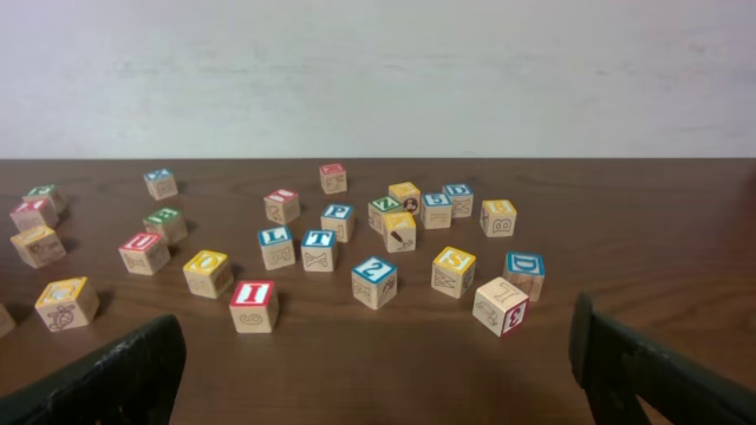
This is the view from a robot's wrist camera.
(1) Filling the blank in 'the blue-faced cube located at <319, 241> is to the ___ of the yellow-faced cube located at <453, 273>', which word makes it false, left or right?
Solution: right
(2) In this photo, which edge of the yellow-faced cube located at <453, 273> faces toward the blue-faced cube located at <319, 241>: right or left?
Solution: left
